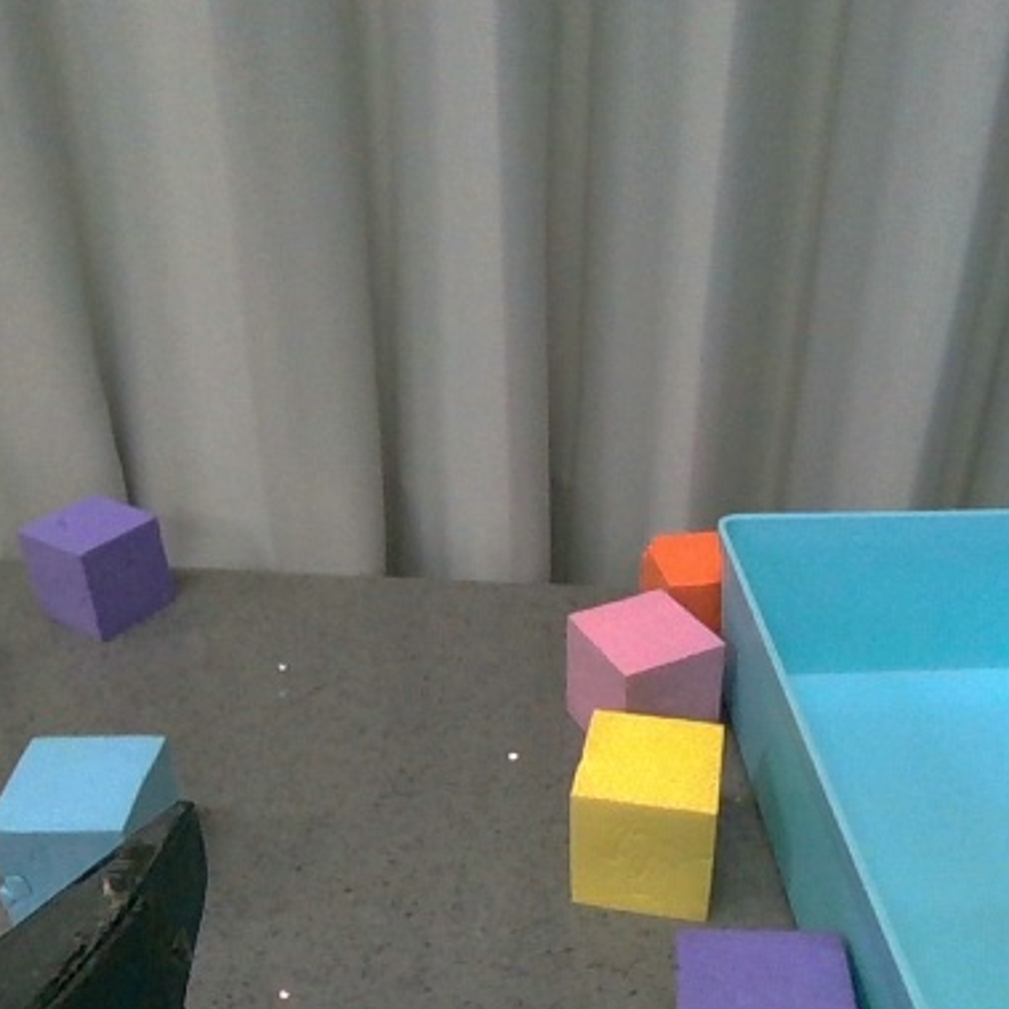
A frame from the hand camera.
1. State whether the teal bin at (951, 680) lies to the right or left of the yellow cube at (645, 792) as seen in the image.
right
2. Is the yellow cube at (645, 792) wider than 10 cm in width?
nope
